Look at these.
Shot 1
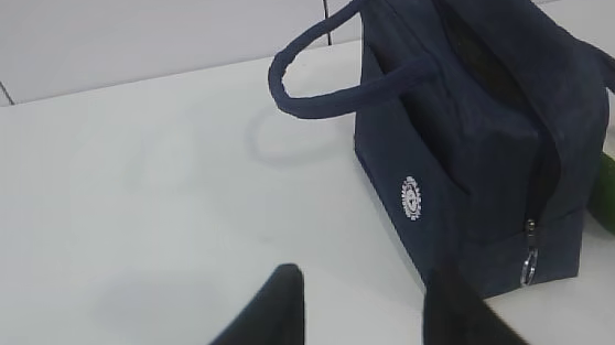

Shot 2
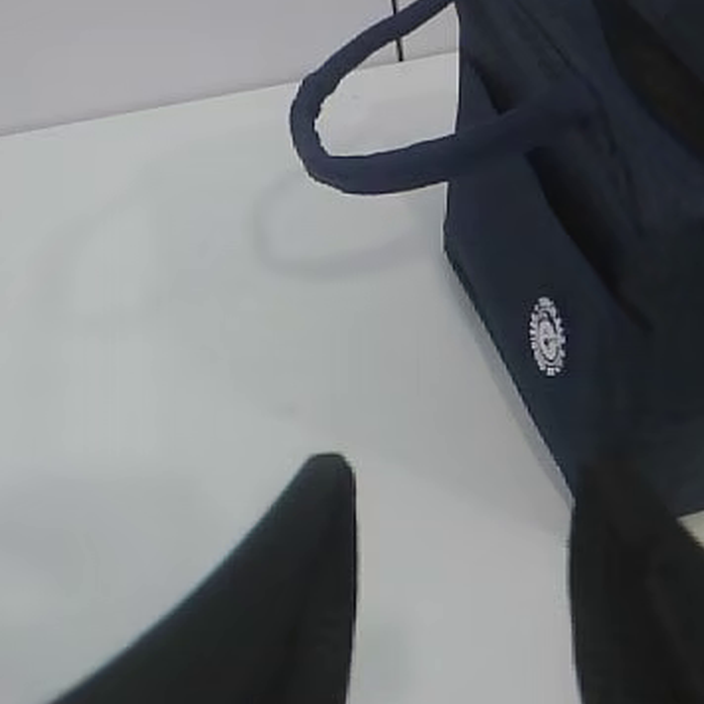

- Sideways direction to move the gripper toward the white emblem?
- right
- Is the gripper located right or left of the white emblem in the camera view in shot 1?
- left
